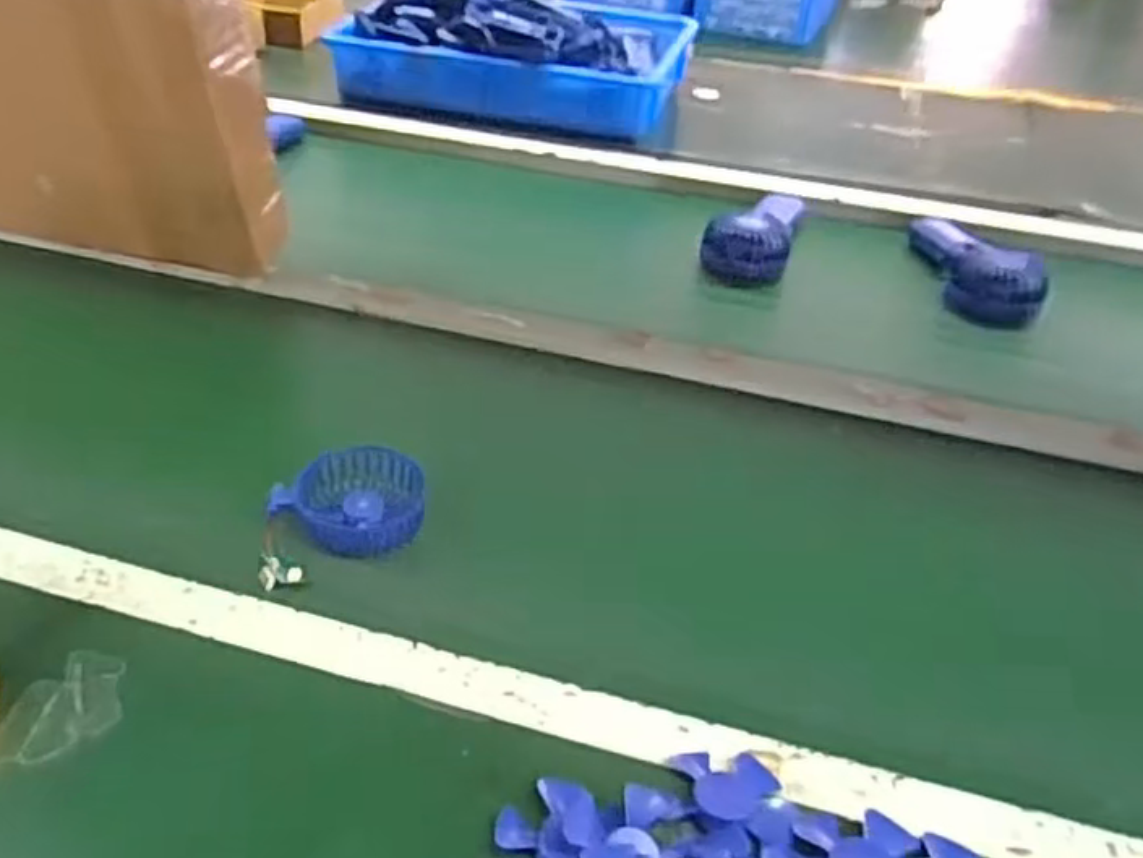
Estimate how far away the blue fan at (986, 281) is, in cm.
103.5
